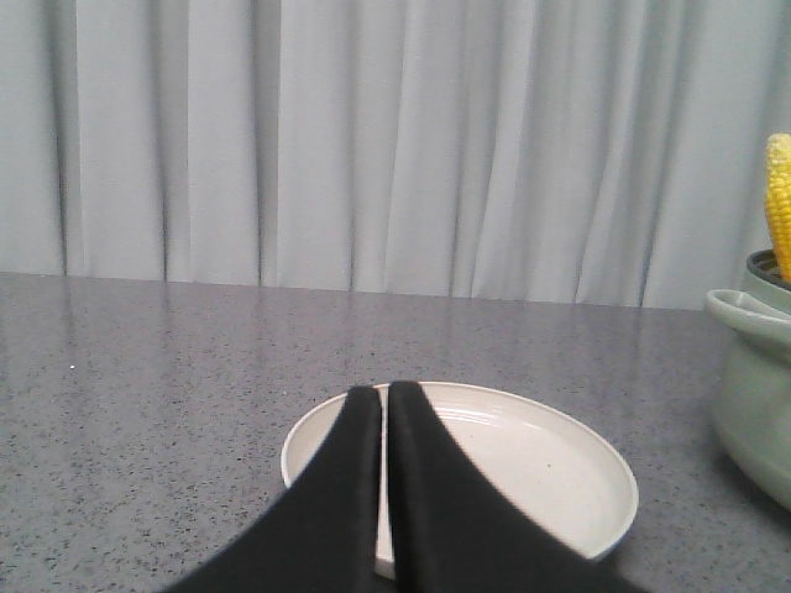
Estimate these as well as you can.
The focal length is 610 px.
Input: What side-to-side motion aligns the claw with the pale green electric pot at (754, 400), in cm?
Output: 21.5 to the right
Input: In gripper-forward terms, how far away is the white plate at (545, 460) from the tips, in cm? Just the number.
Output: 21.3
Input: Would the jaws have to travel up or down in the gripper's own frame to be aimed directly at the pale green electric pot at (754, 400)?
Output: down
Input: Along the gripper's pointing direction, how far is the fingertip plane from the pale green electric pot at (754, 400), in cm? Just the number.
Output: 19.4
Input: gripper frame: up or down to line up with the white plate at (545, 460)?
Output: down
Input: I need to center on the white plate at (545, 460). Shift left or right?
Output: right
